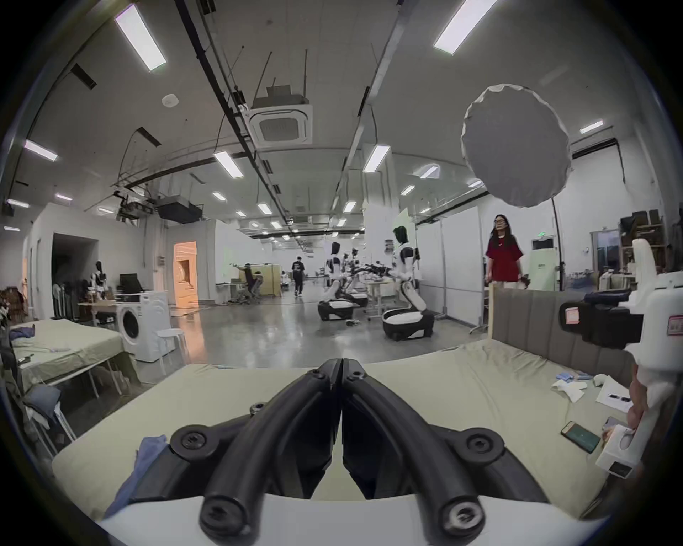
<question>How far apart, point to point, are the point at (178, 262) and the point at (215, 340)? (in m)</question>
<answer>5.46</answer>
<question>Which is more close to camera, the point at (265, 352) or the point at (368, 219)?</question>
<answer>point at (265, 352)</answer>
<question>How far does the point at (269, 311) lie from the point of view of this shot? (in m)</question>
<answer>5.35</answer>
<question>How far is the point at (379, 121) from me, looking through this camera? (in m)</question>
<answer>4.67</answer>
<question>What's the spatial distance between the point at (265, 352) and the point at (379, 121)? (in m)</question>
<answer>6.26</answer>
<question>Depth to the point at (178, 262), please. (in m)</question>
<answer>6.15</answer>
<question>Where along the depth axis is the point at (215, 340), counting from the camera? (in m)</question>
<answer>2.92</answer>
